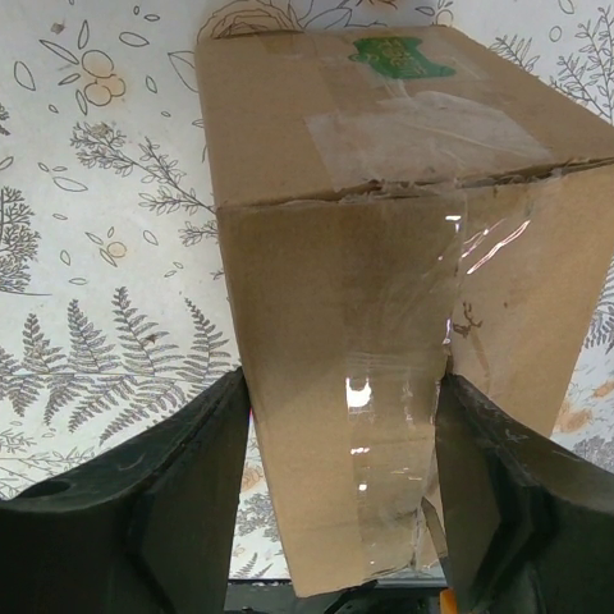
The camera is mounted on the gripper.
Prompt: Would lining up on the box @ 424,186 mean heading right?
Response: yes

